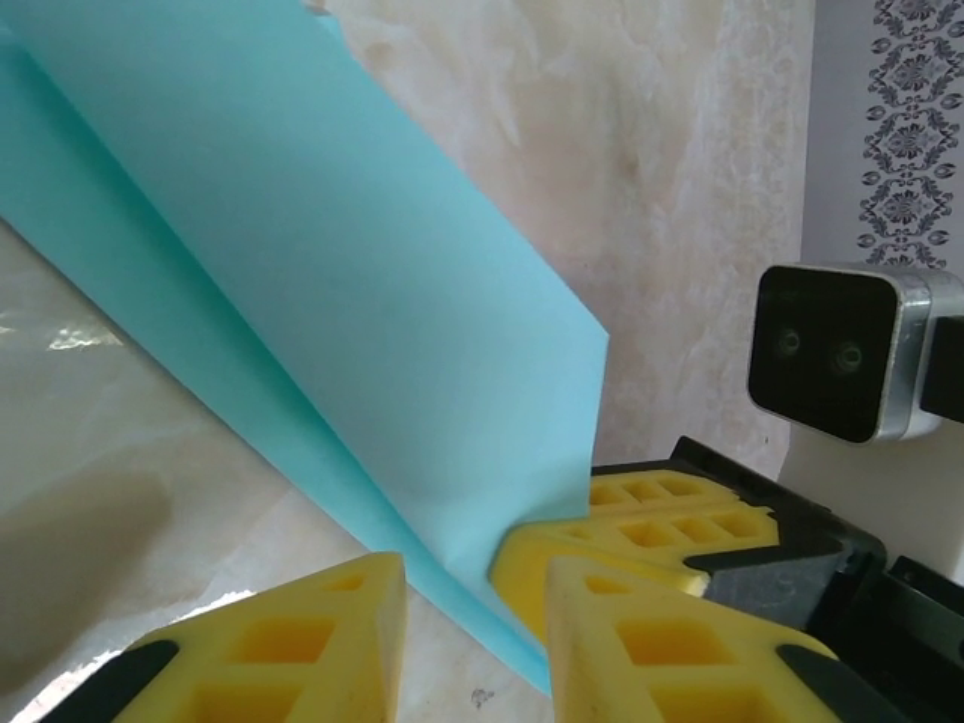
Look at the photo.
Would the tool's pointing direction hit within 1 centimeter of the teal-blue paper at (446, 354)? Return a boolean.
=> false
How far forward is the teal-blue paper at (446, 354), measured from the fingertips along where the gripper points, in centimetres? Reply in plain English.
=> Ignoring sideways offset, the teal-blue paper at (446, 354) is ahead of the fingertips along the tool axis by 2.2 centimeters.
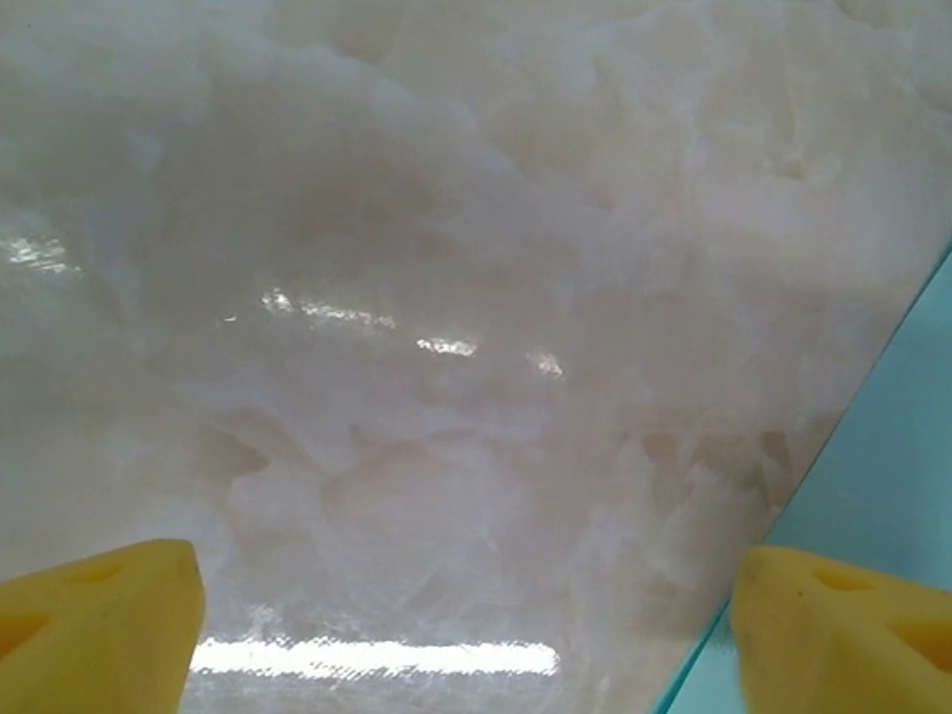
How far forward is the teal-blue paper at (916, 491), measured from the fingertips along where the gripper points, in centimetres? Reply in plain English.
=> Ignoring sideways offset, the teal-blue paper at (916, 491) is ahead of the fingertips along the tool axis by 8.9 centimeters.
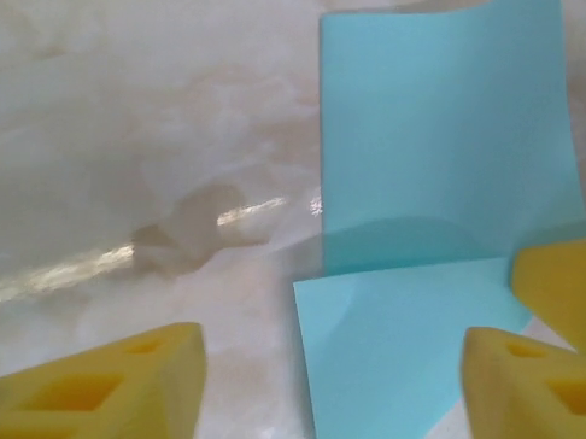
How far forward is the paper at (382, 333), measured from the fingertips along where the gripper points, in centimetres? Reply in plain English.
=> Ignoring sideways offset, the paper at (382, 333) is ahead of the fingertips along the tool axis by 7.0 centimeters.
